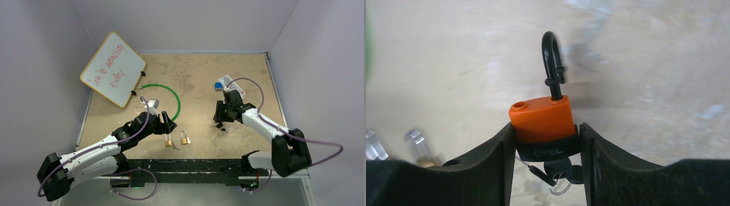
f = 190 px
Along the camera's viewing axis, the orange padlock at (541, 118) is 12.6 centimeters out.
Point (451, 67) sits 18.9 centimeters from the camera.
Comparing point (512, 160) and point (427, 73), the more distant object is point (427, 73).
